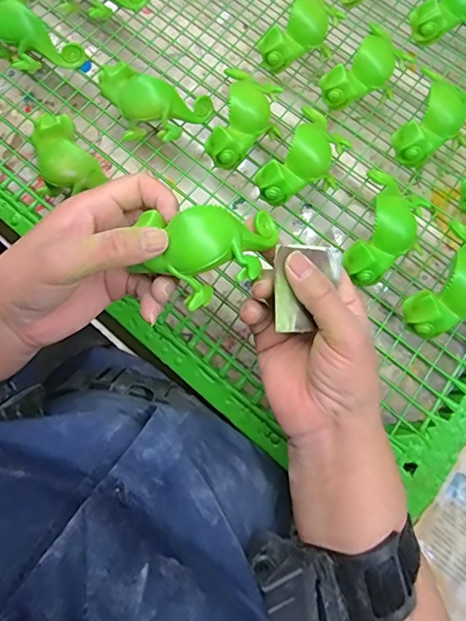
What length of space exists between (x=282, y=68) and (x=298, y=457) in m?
0.308

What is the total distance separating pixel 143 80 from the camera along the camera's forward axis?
344 millimetres

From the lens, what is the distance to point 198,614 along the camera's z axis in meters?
0.204

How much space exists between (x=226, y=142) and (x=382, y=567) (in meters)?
0.288

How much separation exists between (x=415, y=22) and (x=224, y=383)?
354 millimetres

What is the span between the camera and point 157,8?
0.384m

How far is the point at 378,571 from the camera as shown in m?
0.275

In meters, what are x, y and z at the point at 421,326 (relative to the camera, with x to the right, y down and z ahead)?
(0.143, 0.003, 0.341)

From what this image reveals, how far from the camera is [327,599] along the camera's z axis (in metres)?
0.283

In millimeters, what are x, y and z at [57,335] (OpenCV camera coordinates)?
(-104, 5, 302)

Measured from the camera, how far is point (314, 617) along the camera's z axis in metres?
0.277

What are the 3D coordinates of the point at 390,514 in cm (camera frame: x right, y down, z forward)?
(9.1, 10.2, 28.8)

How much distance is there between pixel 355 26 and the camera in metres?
0.372

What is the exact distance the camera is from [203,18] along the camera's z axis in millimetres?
384

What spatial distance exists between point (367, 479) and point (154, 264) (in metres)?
0.171

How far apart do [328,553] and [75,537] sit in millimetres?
145

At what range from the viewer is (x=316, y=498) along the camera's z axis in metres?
0.294
